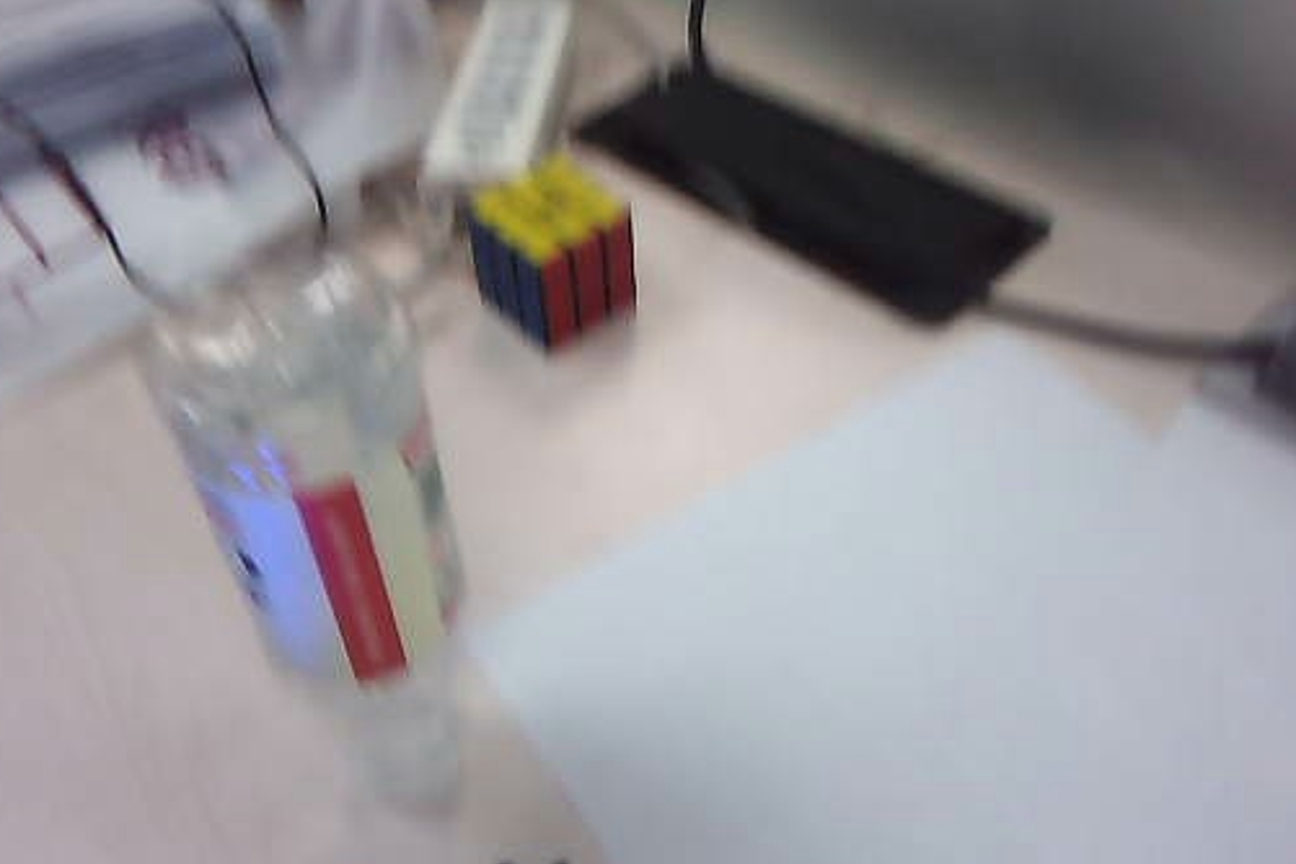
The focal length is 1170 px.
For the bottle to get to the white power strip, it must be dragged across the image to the right.
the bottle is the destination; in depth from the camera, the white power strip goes closer
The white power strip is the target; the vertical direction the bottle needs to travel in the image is up.
